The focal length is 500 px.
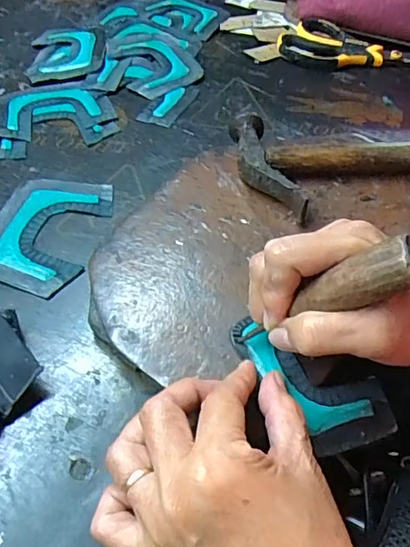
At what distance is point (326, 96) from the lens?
19.36 inches

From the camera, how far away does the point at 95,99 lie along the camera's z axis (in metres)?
0.475

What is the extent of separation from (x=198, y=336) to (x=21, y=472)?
121 millimetres

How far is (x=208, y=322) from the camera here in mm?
303

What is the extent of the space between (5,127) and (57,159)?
6.0 centimetres

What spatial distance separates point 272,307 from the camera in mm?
255

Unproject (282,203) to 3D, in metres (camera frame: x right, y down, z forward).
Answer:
(0.057, -0.051, 0.365)

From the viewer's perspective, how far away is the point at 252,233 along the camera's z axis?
348 mm

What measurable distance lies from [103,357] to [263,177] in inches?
6.65

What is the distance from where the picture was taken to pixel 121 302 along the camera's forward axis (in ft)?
1.023

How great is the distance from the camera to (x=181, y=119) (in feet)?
1.521

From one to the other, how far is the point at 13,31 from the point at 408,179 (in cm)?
45.7

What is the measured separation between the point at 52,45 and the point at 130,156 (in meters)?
0.199

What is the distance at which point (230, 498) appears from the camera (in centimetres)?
19.1

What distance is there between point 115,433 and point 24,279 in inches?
5.12

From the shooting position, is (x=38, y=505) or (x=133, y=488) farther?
(x=38, y=505)

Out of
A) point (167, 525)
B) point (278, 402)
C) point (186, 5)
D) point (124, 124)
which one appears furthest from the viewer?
point (186, 5)

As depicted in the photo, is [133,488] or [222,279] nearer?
[133,488]

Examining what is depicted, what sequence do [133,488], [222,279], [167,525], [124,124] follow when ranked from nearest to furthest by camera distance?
1. [167,525]
2. [133,488]
3. [222,279]
4. [124,124]

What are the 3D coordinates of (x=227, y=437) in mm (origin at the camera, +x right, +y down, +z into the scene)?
(10, 69, 209)

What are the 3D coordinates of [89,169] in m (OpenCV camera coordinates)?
(-0.096, -0.087, 0.417)

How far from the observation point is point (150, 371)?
28.3 cm

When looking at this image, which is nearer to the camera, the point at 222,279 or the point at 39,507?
the point at 39,507
